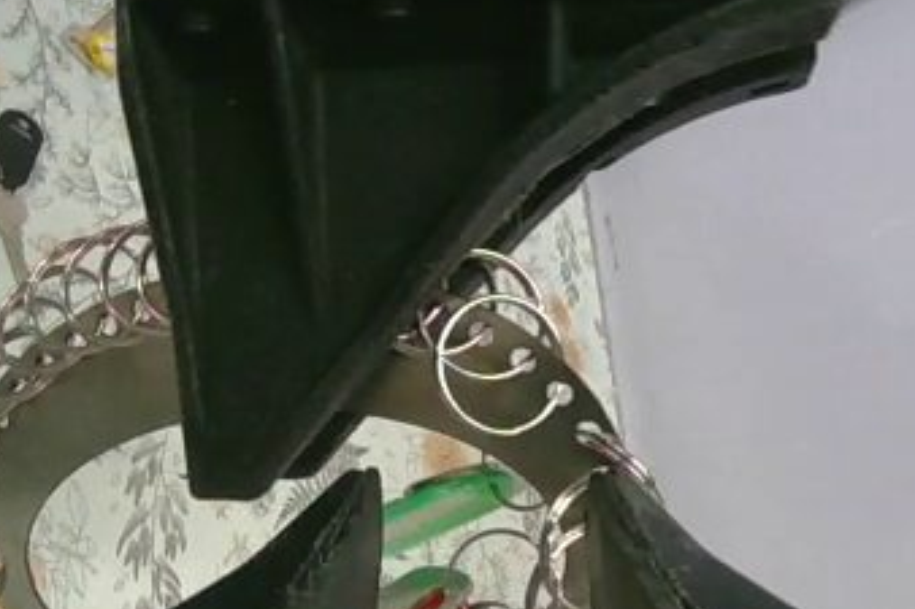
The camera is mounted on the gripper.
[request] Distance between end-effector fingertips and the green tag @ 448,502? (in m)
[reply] 0.027
